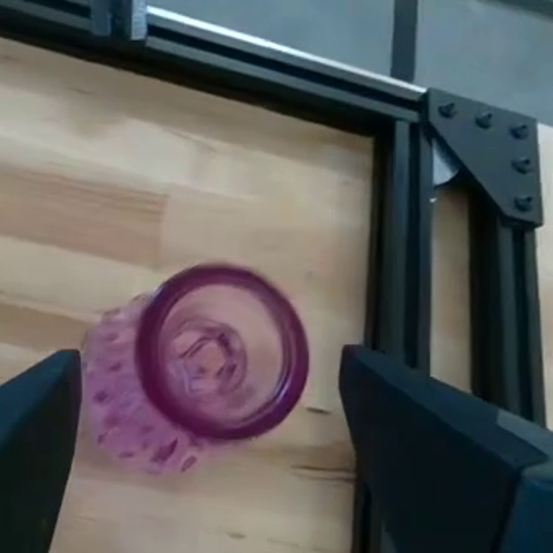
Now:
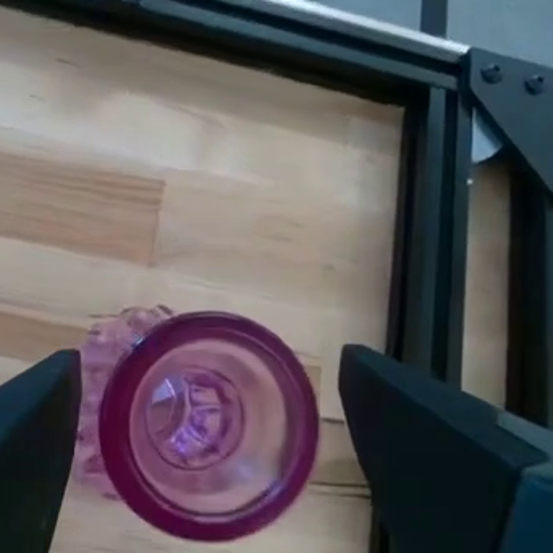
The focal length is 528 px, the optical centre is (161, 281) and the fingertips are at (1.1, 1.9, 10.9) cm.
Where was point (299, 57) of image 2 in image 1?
[283, 92]
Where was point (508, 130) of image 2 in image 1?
[463, 157]
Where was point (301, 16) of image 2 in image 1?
[287, 59]
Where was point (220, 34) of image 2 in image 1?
[216, 72]
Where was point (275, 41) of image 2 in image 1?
[263, 78]
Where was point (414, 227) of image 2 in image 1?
[385, 240]
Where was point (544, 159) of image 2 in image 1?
[494, 183]
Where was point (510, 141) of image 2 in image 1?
[465, 167]
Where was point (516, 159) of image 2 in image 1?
[471, 182]
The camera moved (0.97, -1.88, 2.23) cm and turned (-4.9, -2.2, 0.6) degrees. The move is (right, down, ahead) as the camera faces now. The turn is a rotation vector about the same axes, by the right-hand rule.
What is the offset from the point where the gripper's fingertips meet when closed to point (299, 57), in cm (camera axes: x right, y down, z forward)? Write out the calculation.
Same point in image 1: (283, 92)
Lens distortion: small
With the camera's turn undone = (283, 92) rotated by (4.9, 2.2, -0.6) degrees = (307, 36)
Parallax in y = 36 - 57 = -21 px
Pixels from centre = 36 - 281 = -245 px
Depth = (focal length * move down - pixels from centre * move ahead) / parallax = (528 * (-1.88) - (-245) * 2.23) / (-21) = (-992.64 - (-546.35)) / (-21) = -446.29 / (-21) = 21.3 cm
Right of the camera = (x - centre x) * depth / focal length = (299 - 161) * 21.3 / 528 = 5.6 cm
Down from the camera = (y - centre y) * depth / focal length = (57 - 281) * 21.3 / 528 = -9.0 cm
Offset = (right, down, depth) - fingertips = (5.6, -9.0, 21.3) - (1.1, 1.9, 10.9) = (4.5, -10.9, 10.4) cm
Between the fingers? no
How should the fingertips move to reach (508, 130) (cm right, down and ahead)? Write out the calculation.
Same point in image 1: (463, 157)
Lens distortion: small
With the camera's turn undone = (463, 157) rotated by (4.9, 2.2, -0.6) degrees = (497, 101)
Parallax in y = 101 - 130 = -29 px
Pixels from centre = 101 - 281 = -180 px
Depth = (focal length * move down - pixels from centre * move ahead) / parallax = (528 * (-1.88) - (-180) * 2.23) / (-29) = (-992.64 - (-401.4)) / (-29) = -591.24 / (-29) = 20.4 cm
Right of the camera ≈ 13.6 cm
Down from the camera ≈ -5.9 cm
Offset = (right, down, depth) - fingertips = (13.6, -5.9, 20.4) - (1.1, 1.9, 10.9) = (12.5, -7.8, 9.5) cm
Between the fingers? no
